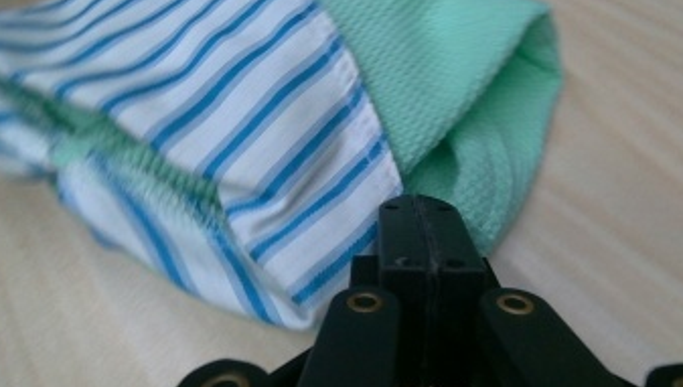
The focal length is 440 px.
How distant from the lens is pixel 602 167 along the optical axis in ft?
0.41

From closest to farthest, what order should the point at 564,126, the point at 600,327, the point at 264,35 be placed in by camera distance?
1. the point at 600,327
2. the point at 564,126
3. the point at 264,35

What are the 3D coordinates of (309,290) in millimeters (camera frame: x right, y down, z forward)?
(-7, 21, 95)

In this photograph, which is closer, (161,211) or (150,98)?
(161,211)

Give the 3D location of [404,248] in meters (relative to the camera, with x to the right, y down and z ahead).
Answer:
(0.012, 0.010, 0.080)

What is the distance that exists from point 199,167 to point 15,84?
0.07 meters

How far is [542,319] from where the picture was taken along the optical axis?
0.210ft

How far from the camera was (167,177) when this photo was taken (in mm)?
127

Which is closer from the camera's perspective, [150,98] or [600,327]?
[600,327]

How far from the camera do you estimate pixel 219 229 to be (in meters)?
0.11

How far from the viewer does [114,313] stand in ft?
0.42

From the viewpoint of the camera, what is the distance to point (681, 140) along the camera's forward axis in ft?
0.41

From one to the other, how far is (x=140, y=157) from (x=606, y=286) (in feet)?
0.44

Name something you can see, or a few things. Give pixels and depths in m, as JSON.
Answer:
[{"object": "green fabric", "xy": [448, 47], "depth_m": 0.131}, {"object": "striped panel", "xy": [276, 108], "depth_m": 0.128}]

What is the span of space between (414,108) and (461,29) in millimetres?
35

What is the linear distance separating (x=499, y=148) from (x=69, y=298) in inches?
5.02

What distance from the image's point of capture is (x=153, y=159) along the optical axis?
0.13 meters

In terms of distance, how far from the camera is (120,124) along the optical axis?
0.14 meters
